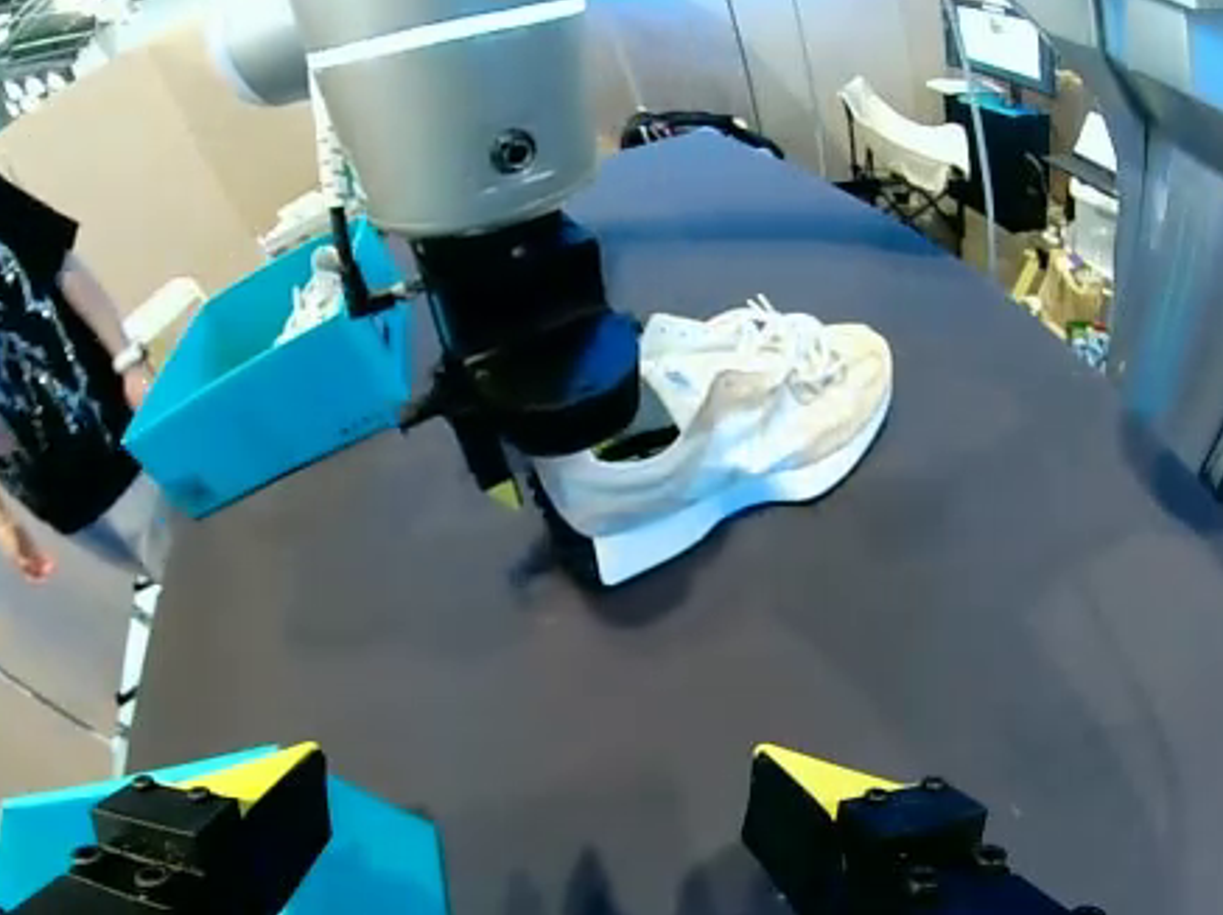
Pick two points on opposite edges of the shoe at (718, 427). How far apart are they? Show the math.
Real span ≈ 13.2 cm
Opposite edges: (672, 319), (752, 504)
Span in pixels = sqrt((752 - 672)^2 + (504 - 319)^2) = 202 px
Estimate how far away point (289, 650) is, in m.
0.45
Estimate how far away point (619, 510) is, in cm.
35.4
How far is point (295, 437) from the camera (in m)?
0.58
